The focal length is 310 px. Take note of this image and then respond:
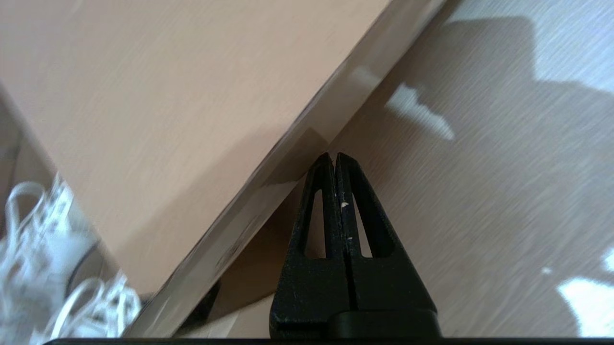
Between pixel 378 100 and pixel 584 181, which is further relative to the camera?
pixel 378 100

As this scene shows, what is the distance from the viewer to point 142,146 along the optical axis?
135 millimetres

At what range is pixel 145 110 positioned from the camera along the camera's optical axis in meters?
0.137

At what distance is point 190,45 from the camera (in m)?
0.128

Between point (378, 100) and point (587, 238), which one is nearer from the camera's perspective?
point (587, 238)

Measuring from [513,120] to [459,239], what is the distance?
0.064 metres

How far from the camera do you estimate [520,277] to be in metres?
0.145

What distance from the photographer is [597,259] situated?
130mm

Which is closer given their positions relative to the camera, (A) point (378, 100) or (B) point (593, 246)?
(B) point (593, 246)

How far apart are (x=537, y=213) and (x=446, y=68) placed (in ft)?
0.275

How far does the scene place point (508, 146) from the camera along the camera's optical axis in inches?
5.82

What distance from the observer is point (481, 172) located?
15.4cm

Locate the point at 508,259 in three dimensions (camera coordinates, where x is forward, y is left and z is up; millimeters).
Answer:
(148, -97, -42)

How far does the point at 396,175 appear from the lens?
0.583 ft

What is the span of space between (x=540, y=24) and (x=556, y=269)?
4.42 inches

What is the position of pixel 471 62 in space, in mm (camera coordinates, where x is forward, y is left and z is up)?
(155, -83, 57)

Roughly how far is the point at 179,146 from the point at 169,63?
0.126 ft

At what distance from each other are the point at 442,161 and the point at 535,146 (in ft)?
0.135

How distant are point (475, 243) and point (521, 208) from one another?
27 millimetres

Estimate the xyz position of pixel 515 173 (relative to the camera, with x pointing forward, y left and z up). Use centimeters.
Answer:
(14.6, -9.9, 0.0)

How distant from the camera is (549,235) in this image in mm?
139
